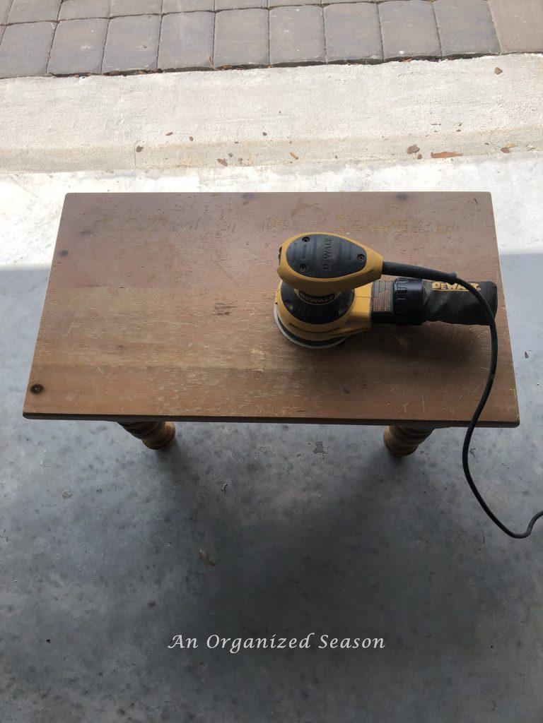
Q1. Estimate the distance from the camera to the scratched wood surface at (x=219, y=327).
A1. roughly 1.14 meters

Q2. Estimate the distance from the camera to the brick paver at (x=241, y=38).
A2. roughly 1.79 meters

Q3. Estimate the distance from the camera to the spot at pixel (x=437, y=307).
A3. roughly 1.08 meters

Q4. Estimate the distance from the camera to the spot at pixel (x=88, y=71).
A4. roughly 1.78 meters

